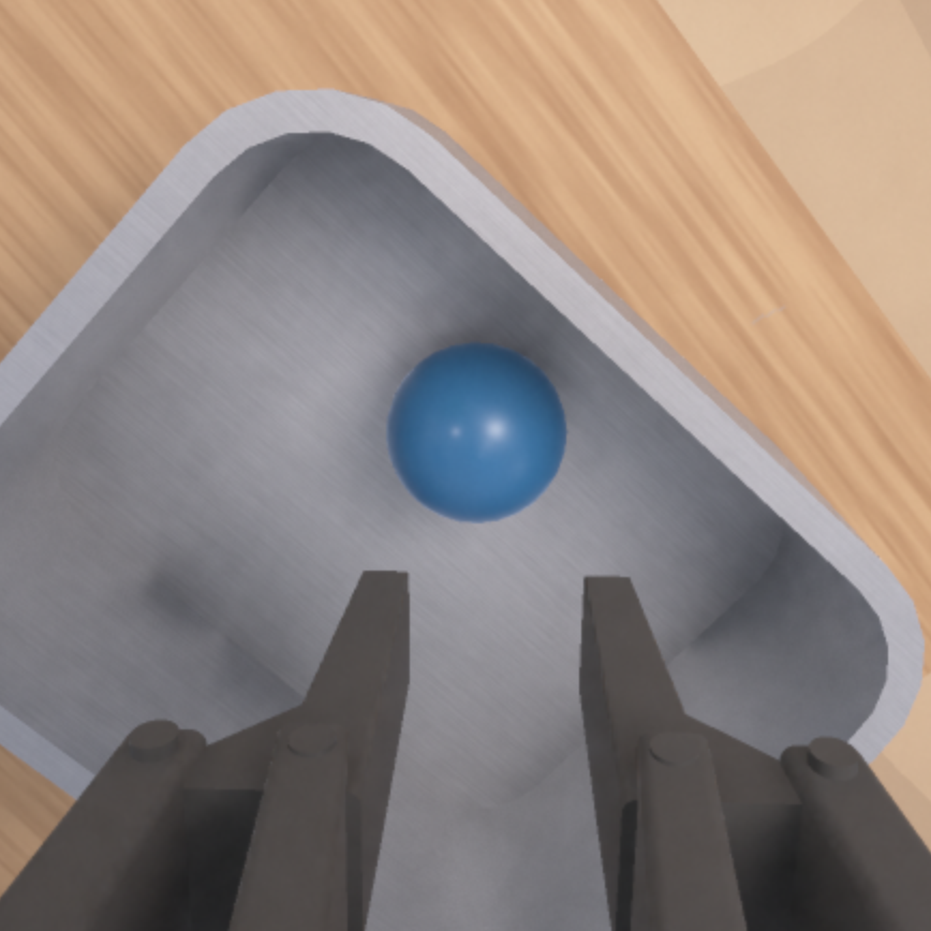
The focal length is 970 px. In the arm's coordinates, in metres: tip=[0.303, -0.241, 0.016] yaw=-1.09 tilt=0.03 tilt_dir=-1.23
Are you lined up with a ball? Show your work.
Ball: pixel (477, 432)
Where the gripper would land: (490, 475)
Gap right in the image ≈ -0.002 m
Gap up in the image ≈ 0.009 m
Image right, in the arm's axes = (cos(yaw), sin(yaw)) = (cos(-1.09), sin(-1.09)) = (0.462, -0.887)
Image up, in the arm's axes = (-sin(yaw), cos(yaw)) = (0.887, 0.462)
Move = gap right × image right + gap up × image up = -0.002 × (0.462, -0.887) + 0.009 × (0.887, 0.462) = (0.007, 0.006) m
Target = tip + move = (0.303, -0.241) + (0.007, 0.006) = (0.310, -0.235) m
Length of the move = √(0.007² + 0.006²) = 0.009 m
Lined up (within 0.02 m)? 0.009 < 0.02, so yes
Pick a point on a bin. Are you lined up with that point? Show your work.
Bin: pixel (290, 490)
Where the gripper would land: (490, 475)
Gap right in the image ≈ -0.048 m
Gap up in the image ≈ -0.020 m
Image right, in the arm's axes = (cos(yaw), sin(yaw)) = (cos(-1.09), sin(-1.09)) = (0.462, -0.887)
Image up, in the arm's axes = (-sin(yaw), cos(yaw)) = (0.887, 0.462)
Move = gap right × image right + gap up × image up = -0.048 × (0.462, -0.887) + (-0.020) × (0.887, 0.462) = (-0.040, 0.033) m
Target = tip + move = (0.303, -0.241) + (-0.040, 0.033) = (0.263, -0.208) m
Length of the move = √((-0.040)² + 0.033²) = 0.052 m
Lined up (within 0.02 m)? 0.052 ≥ 0.02, so no
